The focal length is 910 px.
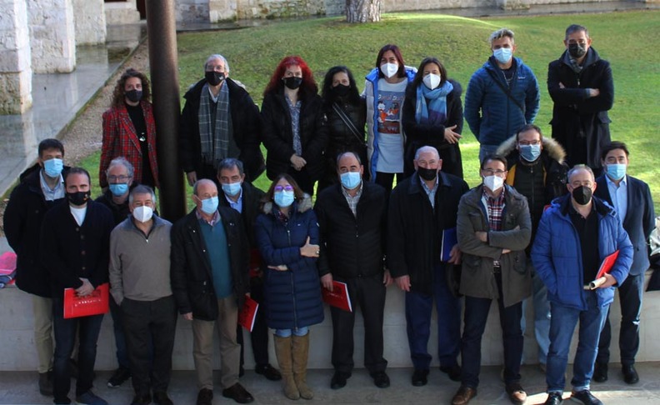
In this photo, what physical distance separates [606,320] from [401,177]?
221cm

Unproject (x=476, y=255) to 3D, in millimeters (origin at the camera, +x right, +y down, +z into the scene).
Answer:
(1107, 400, 6867)

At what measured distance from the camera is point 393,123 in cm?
801

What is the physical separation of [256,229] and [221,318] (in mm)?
761

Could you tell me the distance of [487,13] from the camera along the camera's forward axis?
77.8 feet

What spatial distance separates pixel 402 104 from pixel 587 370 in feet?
8.84

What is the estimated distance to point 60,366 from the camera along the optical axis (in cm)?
688

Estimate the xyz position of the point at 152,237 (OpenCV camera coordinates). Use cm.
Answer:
(-132, 26, 677)

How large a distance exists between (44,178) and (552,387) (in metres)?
4.21

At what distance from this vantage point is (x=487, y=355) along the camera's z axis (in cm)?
761

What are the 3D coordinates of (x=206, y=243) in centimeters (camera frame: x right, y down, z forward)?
(-93, 31, 681)

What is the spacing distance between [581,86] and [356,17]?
38.3 feet

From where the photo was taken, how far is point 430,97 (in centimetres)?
777

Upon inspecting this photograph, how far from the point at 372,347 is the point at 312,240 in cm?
107

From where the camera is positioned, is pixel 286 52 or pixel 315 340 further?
pixel 286 52

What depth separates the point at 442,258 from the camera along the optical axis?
7102 millimetres

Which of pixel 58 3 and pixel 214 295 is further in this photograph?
pixel 58 3

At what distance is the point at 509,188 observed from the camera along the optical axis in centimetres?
690

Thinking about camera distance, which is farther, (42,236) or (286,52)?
(286,52)

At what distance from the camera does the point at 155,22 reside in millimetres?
7473

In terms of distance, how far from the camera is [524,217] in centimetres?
684
